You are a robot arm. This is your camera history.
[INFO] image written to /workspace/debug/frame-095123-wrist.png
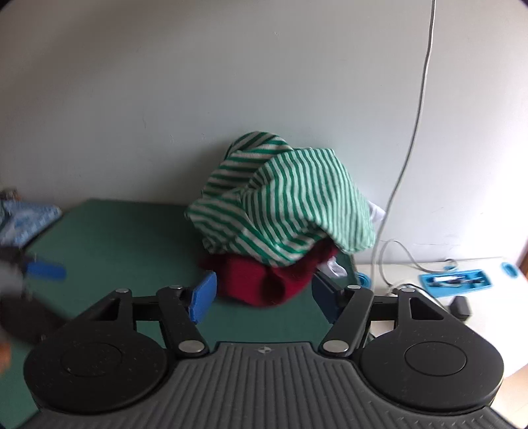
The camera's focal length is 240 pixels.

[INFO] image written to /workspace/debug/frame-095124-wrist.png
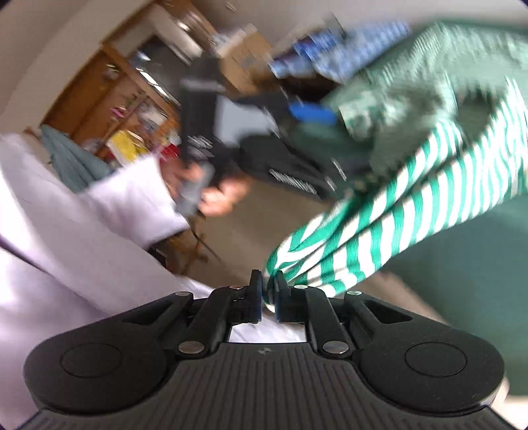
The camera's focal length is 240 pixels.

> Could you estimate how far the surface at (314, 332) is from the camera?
Roughly 6.4 centimeters.
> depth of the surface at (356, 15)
Roughly 75.8 centimeters.
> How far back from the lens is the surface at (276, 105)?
Roughly 20.4 centimeters.
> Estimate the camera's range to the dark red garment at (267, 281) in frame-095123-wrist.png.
Roughly 40.8 centimeters.
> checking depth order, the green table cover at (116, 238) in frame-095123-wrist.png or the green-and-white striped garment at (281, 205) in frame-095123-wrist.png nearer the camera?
The green-and-white striped garment.
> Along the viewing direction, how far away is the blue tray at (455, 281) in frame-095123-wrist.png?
Roughly 53.4 centimeters.
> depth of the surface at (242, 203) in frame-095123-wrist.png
Roughly 45.3 centimeters.
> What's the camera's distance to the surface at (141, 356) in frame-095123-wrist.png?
Roughly 4.9 centimeters.
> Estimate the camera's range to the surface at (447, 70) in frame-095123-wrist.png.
Roughly 44.1 centimeters.
